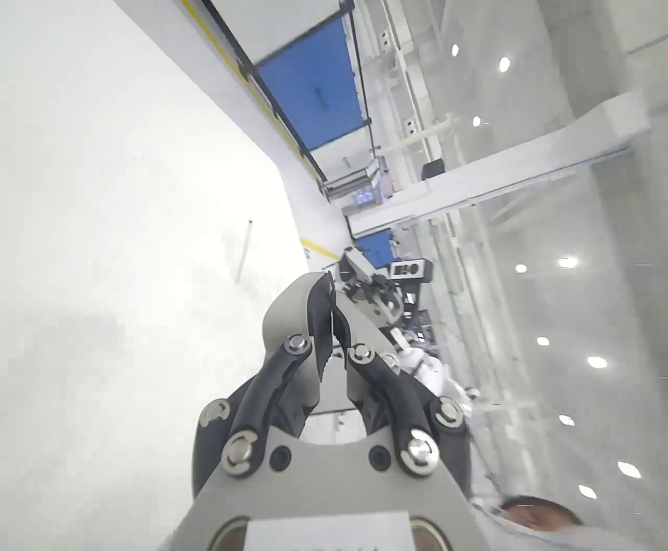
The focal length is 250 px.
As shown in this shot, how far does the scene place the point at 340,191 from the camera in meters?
3.817

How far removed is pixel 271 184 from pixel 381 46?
503.8cm

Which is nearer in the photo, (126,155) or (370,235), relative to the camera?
(126,155)

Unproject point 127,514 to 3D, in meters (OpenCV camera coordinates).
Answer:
(-0.154, 0.172, 0.171)

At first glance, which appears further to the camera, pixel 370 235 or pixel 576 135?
pixel 370 235

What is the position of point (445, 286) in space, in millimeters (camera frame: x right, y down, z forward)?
(2261, -76, 4583)

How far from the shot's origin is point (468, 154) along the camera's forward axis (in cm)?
390.6

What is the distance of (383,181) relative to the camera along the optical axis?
3.777m

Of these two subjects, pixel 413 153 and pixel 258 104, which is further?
pixel 413 153

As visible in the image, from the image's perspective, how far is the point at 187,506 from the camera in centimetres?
21.5

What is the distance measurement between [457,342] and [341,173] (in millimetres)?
3757

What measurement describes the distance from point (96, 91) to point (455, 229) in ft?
16.301

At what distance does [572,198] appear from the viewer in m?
2.593

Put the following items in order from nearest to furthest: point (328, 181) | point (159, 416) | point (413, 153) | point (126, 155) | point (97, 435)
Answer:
point (97, 435) < point (159, 416) < point (126, 155) < point (328, 181) < point (413, 153)

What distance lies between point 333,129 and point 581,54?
2.394 m

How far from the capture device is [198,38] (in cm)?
145.9

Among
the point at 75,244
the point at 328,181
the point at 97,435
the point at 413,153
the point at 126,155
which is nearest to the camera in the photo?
the point at 97,435

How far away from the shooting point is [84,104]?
21.9cm

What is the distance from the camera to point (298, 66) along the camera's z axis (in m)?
1.955

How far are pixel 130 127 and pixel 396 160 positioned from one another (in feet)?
15.843

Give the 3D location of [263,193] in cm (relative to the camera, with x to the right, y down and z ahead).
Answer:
(-15.3, -22.5, 55.6)

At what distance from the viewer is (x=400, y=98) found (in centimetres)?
401.3

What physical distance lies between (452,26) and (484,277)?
392.0 centimetres
